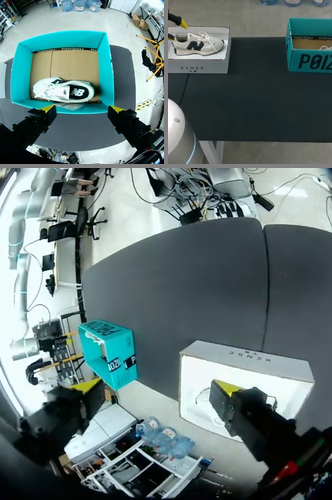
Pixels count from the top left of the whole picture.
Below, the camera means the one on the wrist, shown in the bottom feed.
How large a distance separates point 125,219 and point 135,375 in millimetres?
1960

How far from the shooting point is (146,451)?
2.094 metres

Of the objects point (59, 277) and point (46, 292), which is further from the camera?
point (59, 277)

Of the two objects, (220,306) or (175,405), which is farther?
(175,405)

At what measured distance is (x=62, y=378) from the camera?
245.4 cm

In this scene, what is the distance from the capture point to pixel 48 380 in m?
2.494

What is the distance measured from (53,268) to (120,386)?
2.943 m

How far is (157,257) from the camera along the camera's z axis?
475 mm

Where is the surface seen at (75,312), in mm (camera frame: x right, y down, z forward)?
(-2044, -488, 2804)

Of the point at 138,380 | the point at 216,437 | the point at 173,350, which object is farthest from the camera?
the point at 216,437

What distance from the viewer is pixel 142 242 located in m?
0.497

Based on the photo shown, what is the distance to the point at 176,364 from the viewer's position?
56.2 centimetres

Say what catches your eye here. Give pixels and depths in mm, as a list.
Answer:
- white shoebox [244, 369]: 290 mm
- teal shoebox [108, 354]: 602 mm

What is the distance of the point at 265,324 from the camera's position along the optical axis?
318 millimetres

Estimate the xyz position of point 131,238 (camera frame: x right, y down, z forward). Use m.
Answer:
(-0.423, -1.221, 1.527)

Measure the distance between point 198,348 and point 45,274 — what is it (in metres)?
3.344

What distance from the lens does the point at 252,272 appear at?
0.300 m

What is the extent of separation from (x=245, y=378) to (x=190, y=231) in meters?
0.443
